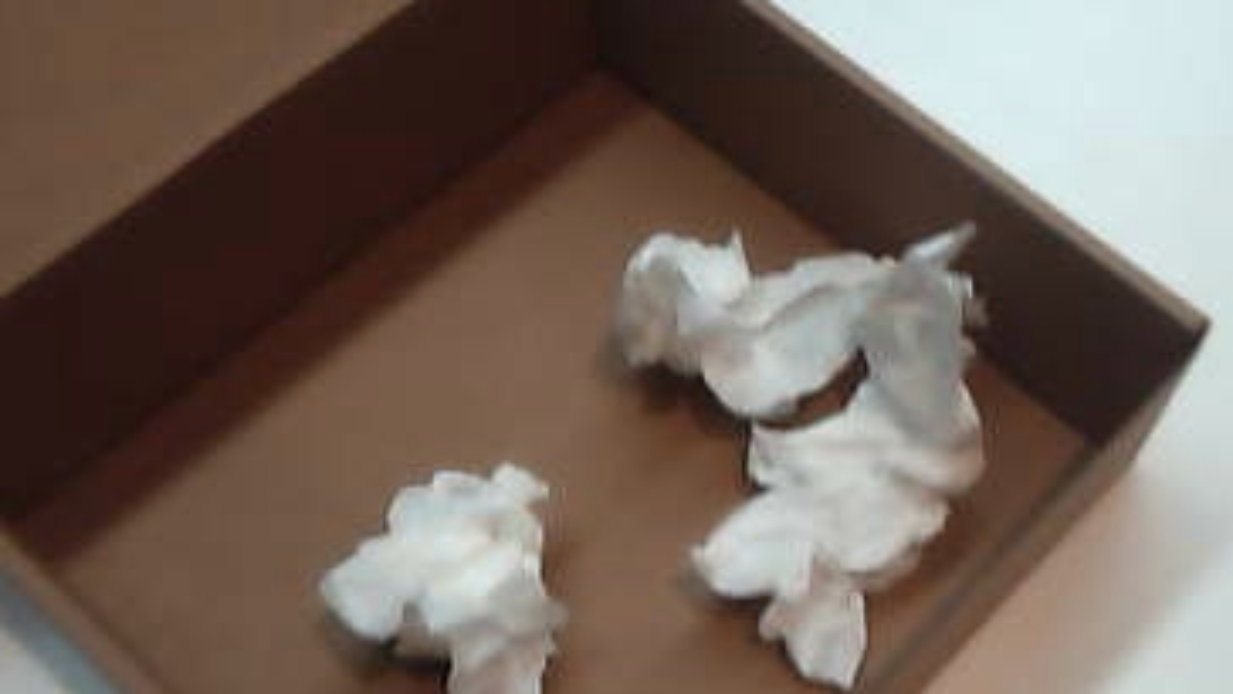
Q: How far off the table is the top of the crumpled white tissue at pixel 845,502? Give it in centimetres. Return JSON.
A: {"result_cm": 6.0}
